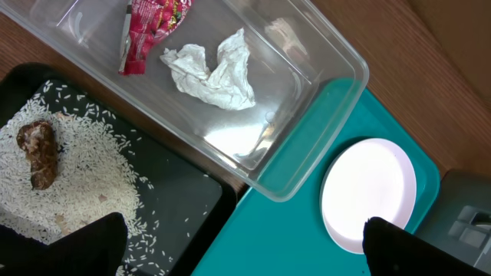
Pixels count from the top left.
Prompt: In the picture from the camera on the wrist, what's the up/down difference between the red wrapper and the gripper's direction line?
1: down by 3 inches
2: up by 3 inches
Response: 2

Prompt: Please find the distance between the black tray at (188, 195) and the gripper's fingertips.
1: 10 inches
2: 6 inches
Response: 1

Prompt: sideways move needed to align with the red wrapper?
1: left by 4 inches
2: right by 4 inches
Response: 1

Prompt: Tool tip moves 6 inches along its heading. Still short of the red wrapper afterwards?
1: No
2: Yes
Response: 2

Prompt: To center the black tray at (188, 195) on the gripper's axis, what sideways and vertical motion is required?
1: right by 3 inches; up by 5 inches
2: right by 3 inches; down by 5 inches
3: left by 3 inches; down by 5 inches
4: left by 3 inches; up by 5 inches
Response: 3

